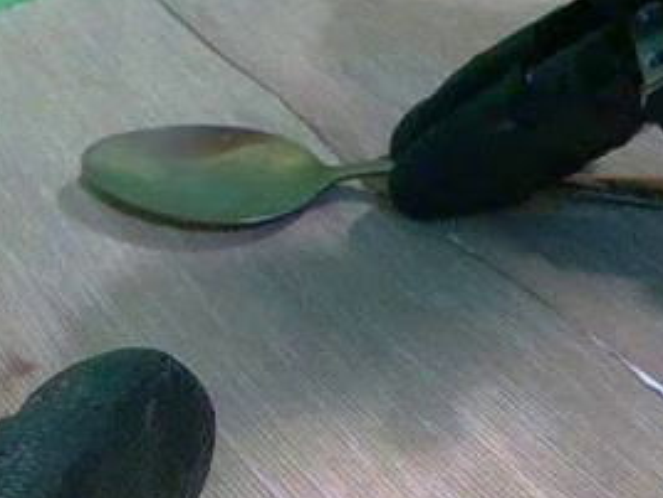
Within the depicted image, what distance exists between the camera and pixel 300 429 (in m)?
0.220

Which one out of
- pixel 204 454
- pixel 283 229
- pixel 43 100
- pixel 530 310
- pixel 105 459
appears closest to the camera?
pixel 105 459

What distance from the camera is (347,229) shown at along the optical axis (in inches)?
10.54

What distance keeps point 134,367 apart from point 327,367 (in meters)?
0.142

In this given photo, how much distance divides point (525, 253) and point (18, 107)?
167 millimetres

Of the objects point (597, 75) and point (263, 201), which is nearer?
point (597, 75)

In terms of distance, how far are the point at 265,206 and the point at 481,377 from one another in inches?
3.08

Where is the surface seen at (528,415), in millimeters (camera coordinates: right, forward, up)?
(43, 216, -36)

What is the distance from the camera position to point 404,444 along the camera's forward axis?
214mm

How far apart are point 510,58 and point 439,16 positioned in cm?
10.1

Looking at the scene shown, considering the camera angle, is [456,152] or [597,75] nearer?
[597,75]

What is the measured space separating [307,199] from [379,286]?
0.036m

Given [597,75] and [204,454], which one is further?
[597,75]

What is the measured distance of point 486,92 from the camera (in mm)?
247

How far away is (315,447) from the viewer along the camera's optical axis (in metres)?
0.216

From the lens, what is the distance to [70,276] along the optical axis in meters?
0.265

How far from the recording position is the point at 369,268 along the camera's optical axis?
25.6 cm

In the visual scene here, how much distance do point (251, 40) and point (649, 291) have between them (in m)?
0.165

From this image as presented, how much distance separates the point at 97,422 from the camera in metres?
0.081

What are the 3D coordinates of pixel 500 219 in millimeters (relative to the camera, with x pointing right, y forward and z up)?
(45, 265, 8)

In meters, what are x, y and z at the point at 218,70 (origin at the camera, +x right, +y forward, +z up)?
(-0.035, 0.329, 0.056)

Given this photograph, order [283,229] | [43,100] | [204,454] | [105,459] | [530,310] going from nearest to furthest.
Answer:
[105,459]
[204,454]
[530,310]
[283,229]
[43,100]

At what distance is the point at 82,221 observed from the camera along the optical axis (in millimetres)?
281
